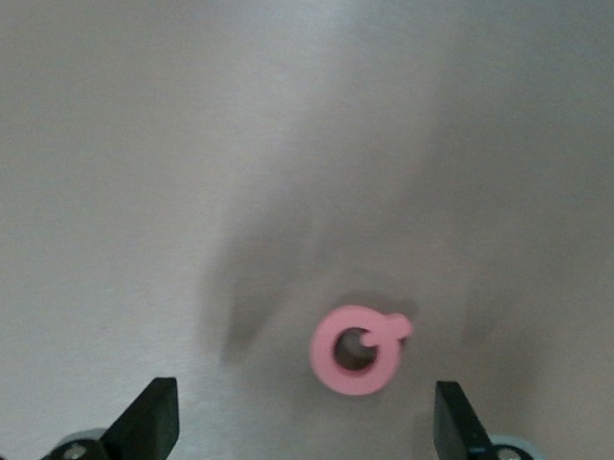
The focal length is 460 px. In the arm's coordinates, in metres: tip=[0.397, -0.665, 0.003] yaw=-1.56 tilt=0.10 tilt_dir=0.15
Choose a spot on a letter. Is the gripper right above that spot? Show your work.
Letter: at (358, 353)
Where the gripper would land: (309, 393)
Offset right in the image ≈ 0.019 m
Offset up in the image ≈ 0.016 m
Image right, in the arm's axes = (cos(yaw), sin(yaw)) = (cos(-1.56), sin(-1.56)) = (0.011, -1.000)
Image up, in the arm's axes = (-sin(yaw), cos(yaw)) = (1.000, 0.011)
Move = offset right × image right + offset up × image up = 0.019 × (0.011, -1.000) + 0.016 × (1.000, 0.011) = (0.016, -0.019) m
Target = tip + move = (0.397, -0.665) + (0.016, -0.019) = (0.413, -0.684) m
Distance to move = √(0.016² + (-0.019)²) = 0.025 m
Lined up (within 0.02 m)? 0.025 ≥ 0.02, so no
